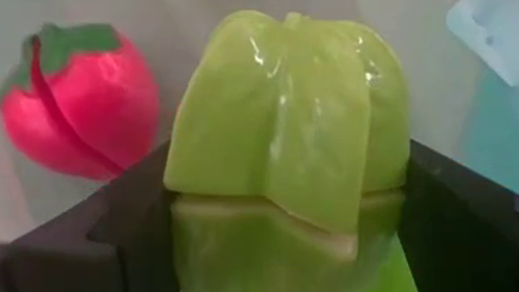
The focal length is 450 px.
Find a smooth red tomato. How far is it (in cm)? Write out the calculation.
Pixel: (76, 100)
Endpoints: (21, 65), (154, 139)
Apparent size = √((154 - 21)² + (139 - 65)²) = 152 px
Real size ≈ 4.3 cm
Depth = focal length × real size / apparent size = 450 × 4.3 / 152 = 12.7 cm
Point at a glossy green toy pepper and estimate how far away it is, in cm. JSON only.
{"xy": [285, 121], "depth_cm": 7.9}
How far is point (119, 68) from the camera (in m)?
0.123
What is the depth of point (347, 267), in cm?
8.0
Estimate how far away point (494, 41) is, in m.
0.159
